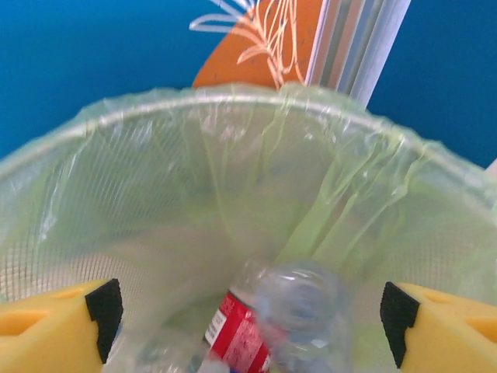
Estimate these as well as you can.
Operator: vector from the fingertips to the white label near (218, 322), camera axes (x right, y up, z forward), in cm?
Robot: (-2.5, -7.9, 15.8)
